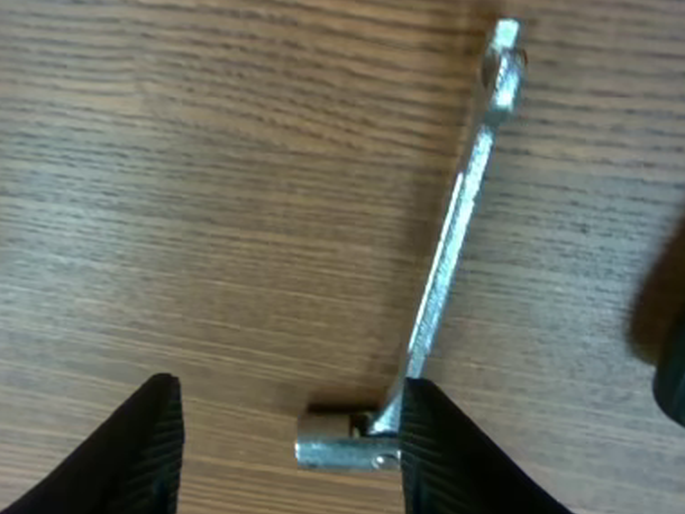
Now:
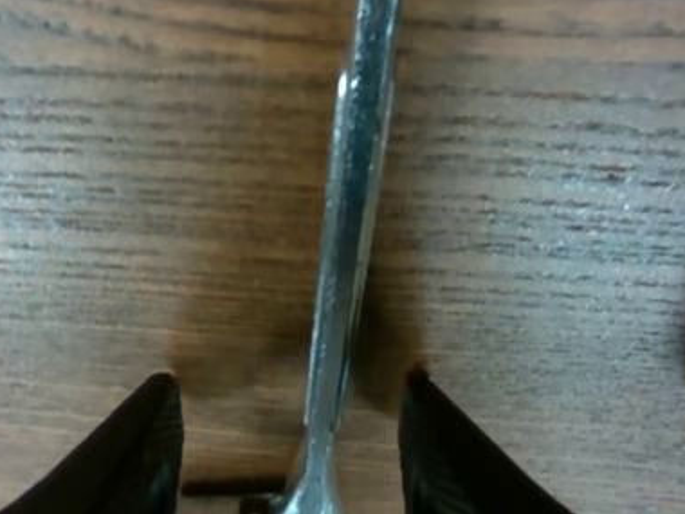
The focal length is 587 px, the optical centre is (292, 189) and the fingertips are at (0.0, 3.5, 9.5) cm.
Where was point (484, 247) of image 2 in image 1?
[513, 262]
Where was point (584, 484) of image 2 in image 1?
[566, 424]
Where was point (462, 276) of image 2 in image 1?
[500, 277]
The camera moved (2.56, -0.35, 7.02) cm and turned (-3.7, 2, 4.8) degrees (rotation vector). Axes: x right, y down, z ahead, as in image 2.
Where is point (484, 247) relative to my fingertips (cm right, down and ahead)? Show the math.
In image 1: (513, 262)
Lens distortion: small
Without the rotation = (513, 262) rotated by (3.7, -2, -4.8) degrees = (493, 206)
Parallax in y = 206 − 247 = -41 px
Pixels from centre = 206 − 189 = 17 px
Depth = (focal length × move down − pixels from centre × move ahead) ÷ parallax = (587 × (-0.35) − 17 × 7.02) ÷ (-41) = (-205.45 − 119.34) ÷ (-41) = -324.79 ÷ (-41) = 7.9 cm
Right of the camera = (x − centre x) × depth ÷ focal length = (484 − 292) × 7.9 ÷ 587 = 2.6 cm
Down from the camera = (y − centre y) × depth ÷ focal length = (247 − 189) × 7.9 ÷ 587 = 0.8 cm
From the fingertips = (right, down, depth) − fingertips = (2.6, 0.8, 7.9) − (0.0, 3.5, 9.5) = (2.6, -2.7, -1.6) cm
Would closing now pinch that exact spot? no
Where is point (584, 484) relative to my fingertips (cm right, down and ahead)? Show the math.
In image 1: (566, 424)
Lens distortion: small
Without the rotation = (566, 424) rotated by (3.7, -2, -4.8) degrees = (552, 356)
Parallax in y = 356 − 484 = -128 px
Pixels from centre = 356 − 189 = 167 px
Depth = (focal length × move down − pixels from centre × move ahead) ÷ parallax = (587 × (-0.35) − 167 × 7.02) ÷ (-128) = (-205.45 − 1172.34) ÷ (-128) = -1377.79 ÷ (-128) = 10.8 cm
Right of the camera = (x − centre x) × depth ÷ focal length = (584 − 292) × 10.8 ÷ 587 = 5.4 cm
Down from the camera = (y − centre y) × depth ÷ focal length = (484 − 189) × 10.8 ÷ 587 = 5.4 cm
From the fingertips = (right, down, depth) − fingertips = (5.4, 5.4, 10.8) − (0.0, 3.5, 9.5) = (5.4, 1.9, 1.3) cm
Would closing now pinch that exact spot? no
